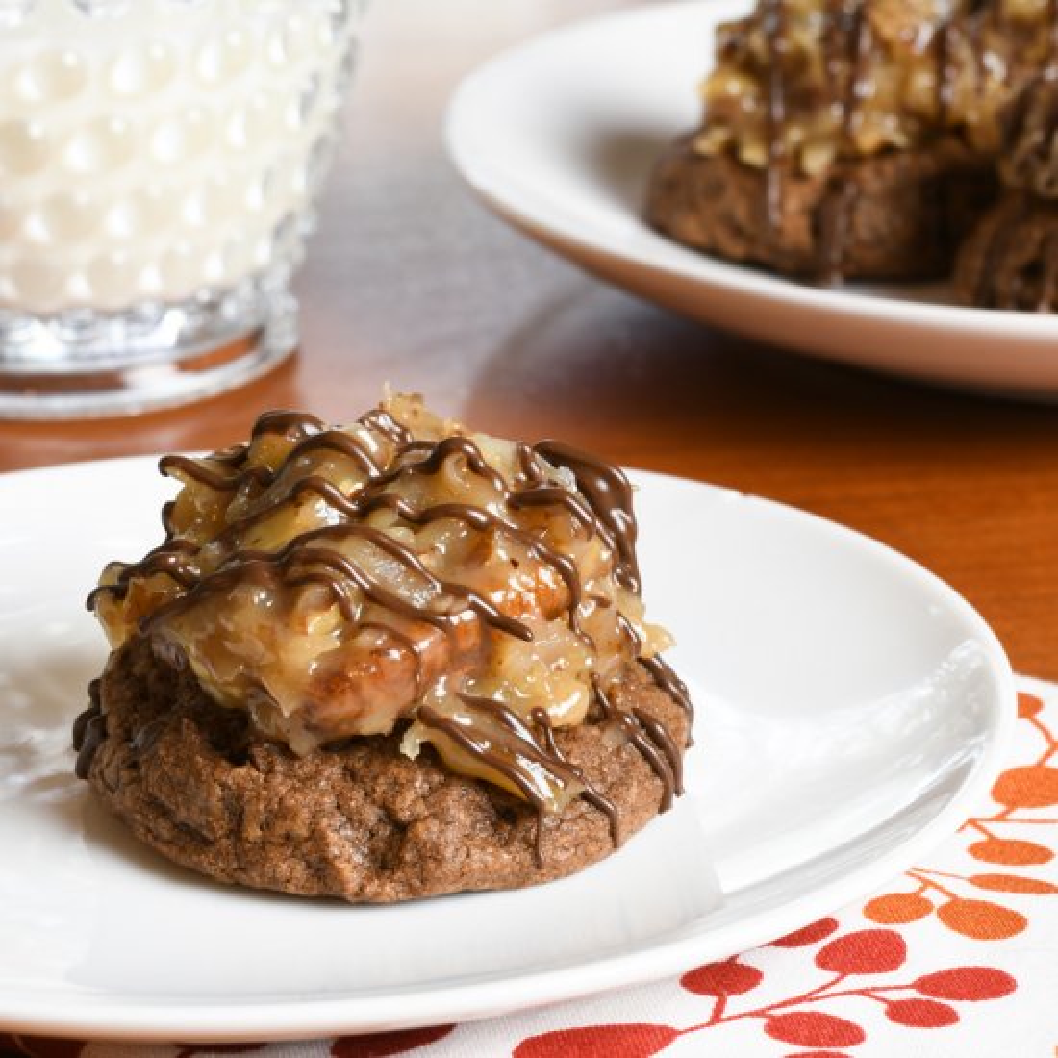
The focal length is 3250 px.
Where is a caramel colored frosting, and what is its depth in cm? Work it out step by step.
Location: (401, 593)
Endpoints: (112, 564), (666, 645)
Apparent size = sqrt((666 - 112)**2 + (645 - 564)**2) = 560 px
Actual size ~ 6.0 cm
Distance from the camera = focal length * actual size / apparent size = 3250 * 6.0 / 560 = 34.8 cm
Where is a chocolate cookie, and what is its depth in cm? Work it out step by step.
Location: (356, 795)
Endpoints: (85, 772), (656, 812)
Apparent size = sqrt((656 - 85)**2 + (812 - 772)**2) = 572 px
Actual size ~ 6.1 cm
Distance from the camera = focal length * actual size / apparent size = 3250 * 6.1 / 572 = 34.7 cm
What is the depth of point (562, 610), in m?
0.355
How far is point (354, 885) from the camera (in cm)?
33.9
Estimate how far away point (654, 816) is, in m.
0.359
